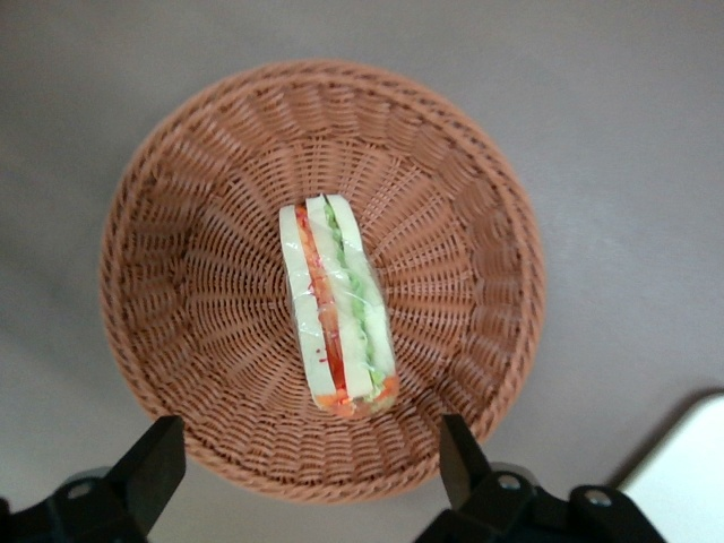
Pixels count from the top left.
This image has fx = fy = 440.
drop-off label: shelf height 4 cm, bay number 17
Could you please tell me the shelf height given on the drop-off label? 4 cm
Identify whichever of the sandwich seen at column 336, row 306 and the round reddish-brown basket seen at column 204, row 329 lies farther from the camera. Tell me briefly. The farther one is the round reddish-brown basket.
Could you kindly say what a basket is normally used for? A basket is normally used for holding or carrying things.
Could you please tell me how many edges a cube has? Twelve edges
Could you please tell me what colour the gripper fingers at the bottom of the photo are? The gripper fingers are black.
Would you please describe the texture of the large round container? A woven, wicker-like texture
